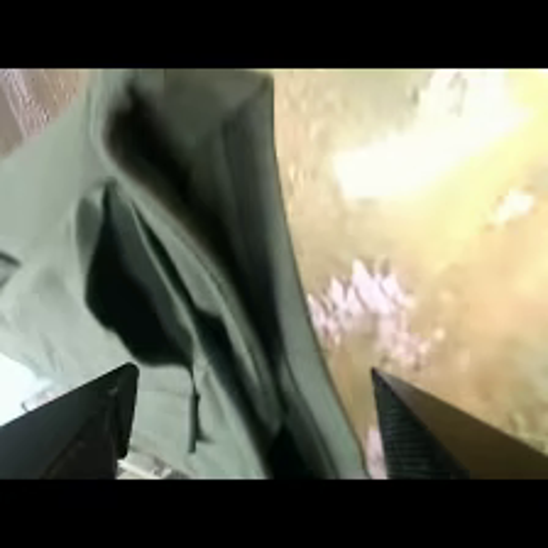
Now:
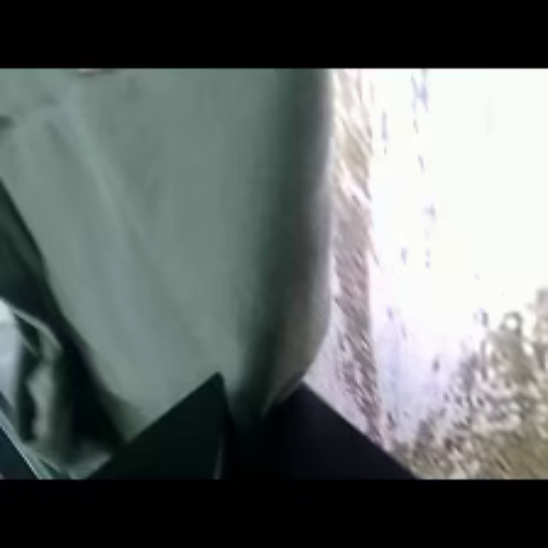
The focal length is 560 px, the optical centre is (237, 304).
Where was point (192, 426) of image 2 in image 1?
on the gripper
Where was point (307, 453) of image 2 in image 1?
on the gripper
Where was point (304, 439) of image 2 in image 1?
on the gripper
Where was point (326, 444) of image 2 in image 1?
on the gripper
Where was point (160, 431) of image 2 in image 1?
on the gripper
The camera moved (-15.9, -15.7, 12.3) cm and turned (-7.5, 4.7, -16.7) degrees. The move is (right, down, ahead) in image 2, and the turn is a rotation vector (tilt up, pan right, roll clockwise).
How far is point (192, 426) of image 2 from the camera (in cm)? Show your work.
In image 1: it moves with the camera, so can't triangulate
Depth by eye ≈ 11.9 cm
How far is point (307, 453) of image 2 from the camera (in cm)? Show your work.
In image 1: it moves with the camera, so can't triangulate
Depth by eye ≈ 10.8 cm
